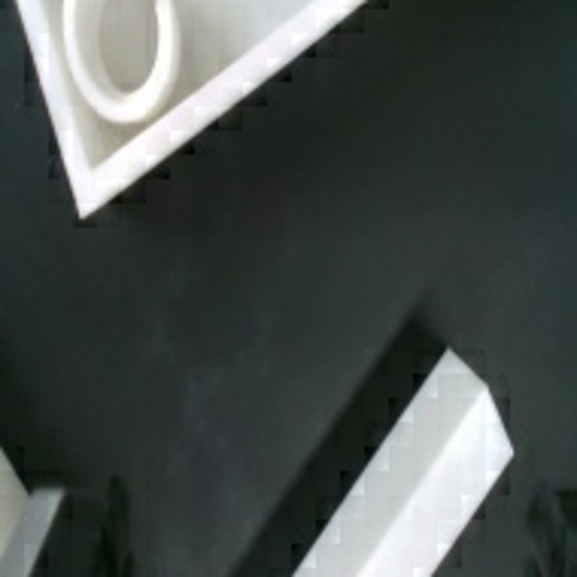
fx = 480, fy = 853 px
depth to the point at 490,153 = 0.20 m
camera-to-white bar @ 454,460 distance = 0.18 m
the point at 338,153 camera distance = 0.19 m
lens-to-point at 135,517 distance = 0.19 m
